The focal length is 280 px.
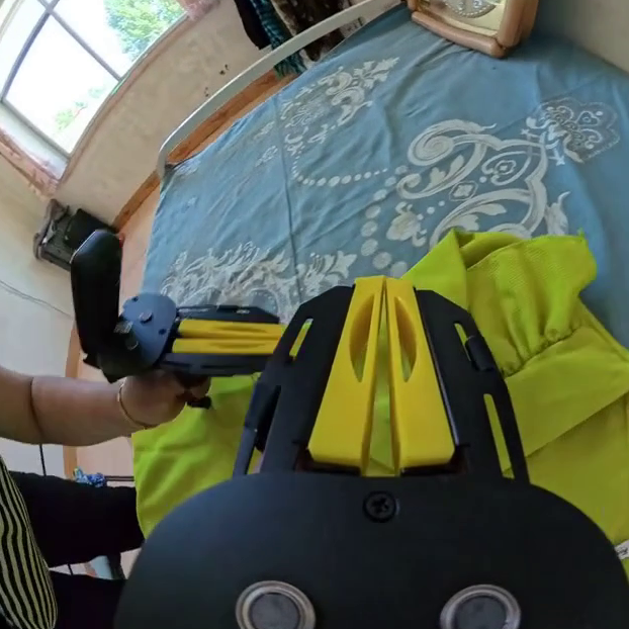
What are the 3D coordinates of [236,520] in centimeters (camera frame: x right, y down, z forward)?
(-1.7, 4.0, 4.8)

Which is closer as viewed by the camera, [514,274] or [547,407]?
[547,407]

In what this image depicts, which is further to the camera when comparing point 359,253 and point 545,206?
point 359,253

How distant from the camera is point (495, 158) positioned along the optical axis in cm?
23.4

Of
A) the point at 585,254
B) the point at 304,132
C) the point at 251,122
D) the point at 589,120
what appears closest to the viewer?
the point at 585,254

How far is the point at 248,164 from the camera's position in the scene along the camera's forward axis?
521 mm

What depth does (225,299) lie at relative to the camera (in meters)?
0.411

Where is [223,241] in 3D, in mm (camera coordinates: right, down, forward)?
(-157, -119, 467)

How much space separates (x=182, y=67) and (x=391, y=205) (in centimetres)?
296.1

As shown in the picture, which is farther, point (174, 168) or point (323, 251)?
point (174, 168)

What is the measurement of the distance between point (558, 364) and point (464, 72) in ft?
1.460

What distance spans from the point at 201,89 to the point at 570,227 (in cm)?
312.5

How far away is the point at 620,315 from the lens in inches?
5.20

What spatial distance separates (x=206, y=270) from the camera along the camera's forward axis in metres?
0.466

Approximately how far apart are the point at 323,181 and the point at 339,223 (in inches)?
3.60

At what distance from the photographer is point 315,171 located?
394mm

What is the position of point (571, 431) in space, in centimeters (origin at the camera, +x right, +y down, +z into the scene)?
(17.4, 9.0, 13.5)

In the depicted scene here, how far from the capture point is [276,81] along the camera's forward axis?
6.824 feet

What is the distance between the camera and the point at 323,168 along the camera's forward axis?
38.7 centimetres

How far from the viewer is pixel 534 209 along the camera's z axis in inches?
7.79

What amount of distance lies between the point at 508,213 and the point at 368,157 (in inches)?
8.28

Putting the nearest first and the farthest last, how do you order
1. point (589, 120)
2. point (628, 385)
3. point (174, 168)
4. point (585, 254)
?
point (628, 385)
point (585, 254)
point (589, 120)
point (174, 168)

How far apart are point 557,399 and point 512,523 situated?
16.2 cm
